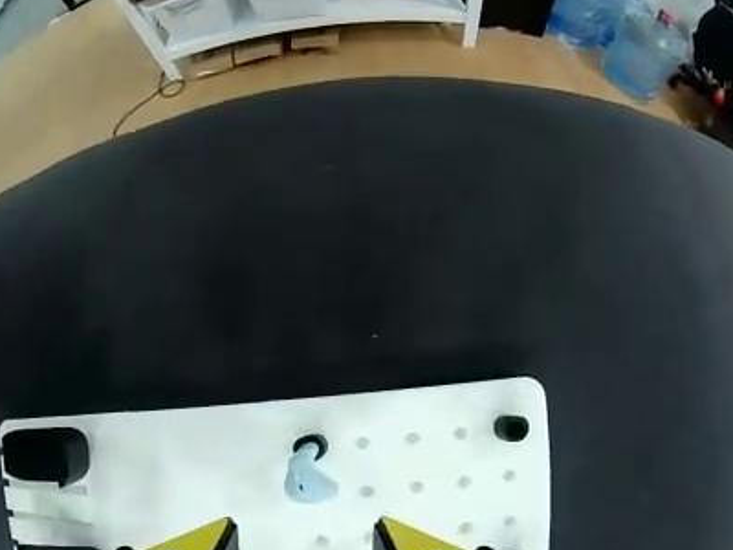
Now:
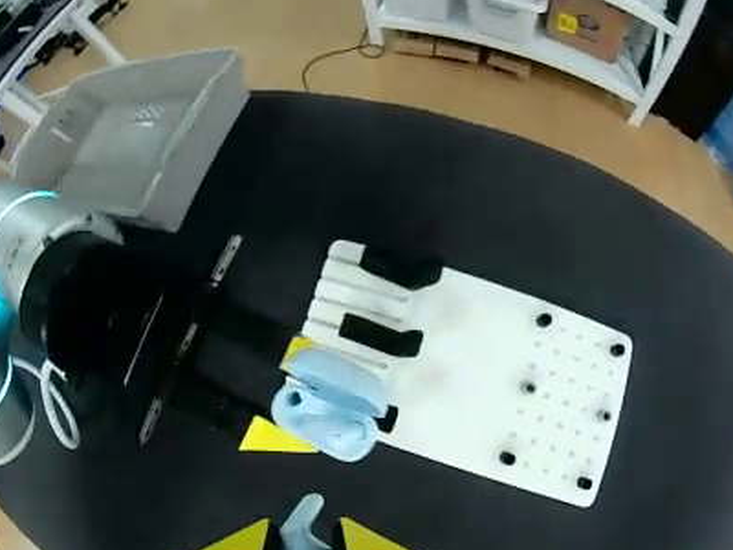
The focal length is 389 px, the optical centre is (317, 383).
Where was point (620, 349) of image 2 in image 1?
[515, 421]
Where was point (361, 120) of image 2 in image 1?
[20, 211]
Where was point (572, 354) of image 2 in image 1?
[406, 482]
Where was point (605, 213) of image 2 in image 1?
[406, 144]
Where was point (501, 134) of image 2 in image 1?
[188, 116]
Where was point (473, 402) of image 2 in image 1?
out of view
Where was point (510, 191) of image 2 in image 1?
[206, 202]
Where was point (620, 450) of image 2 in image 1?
out of view
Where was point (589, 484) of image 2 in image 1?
out of view
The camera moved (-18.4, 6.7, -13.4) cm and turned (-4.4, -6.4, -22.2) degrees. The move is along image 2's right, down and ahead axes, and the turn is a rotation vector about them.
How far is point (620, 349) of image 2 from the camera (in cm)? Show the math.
In image 1: (515, 421)
Lens distortion: too large to triangulate
Depth ≈ 26.2 cm
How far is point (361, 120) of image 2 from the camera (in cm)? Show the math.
In image 1: (20, 211)
Lens distortion: too large to triangulate
Depth ≈ 35.2 cm
